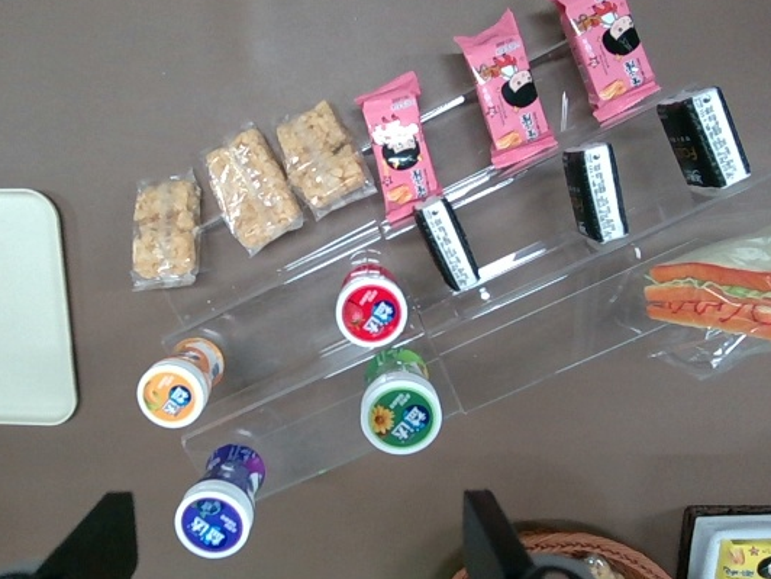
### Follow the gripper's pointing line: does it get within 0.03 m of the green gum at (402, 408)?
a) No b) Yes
a

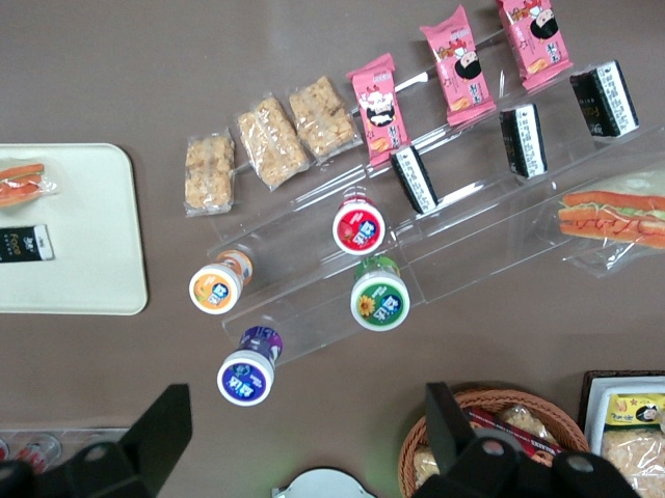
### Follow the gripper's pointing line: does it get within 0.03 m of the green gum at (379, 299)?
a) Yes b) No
b

